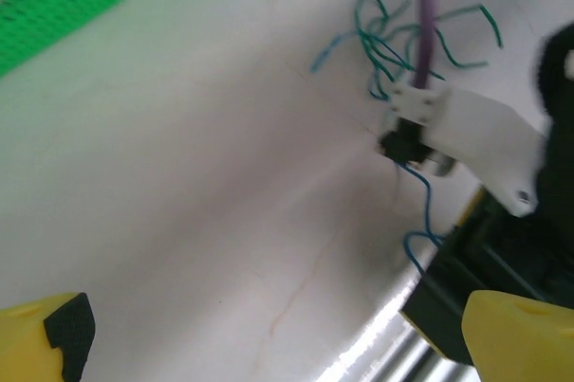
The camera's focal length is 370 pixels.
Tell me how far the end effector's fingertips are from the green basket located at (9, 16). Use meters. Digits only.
0.227

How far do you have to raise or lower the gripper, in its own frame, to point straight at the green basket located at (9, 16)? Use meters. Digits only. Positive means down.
-0.061

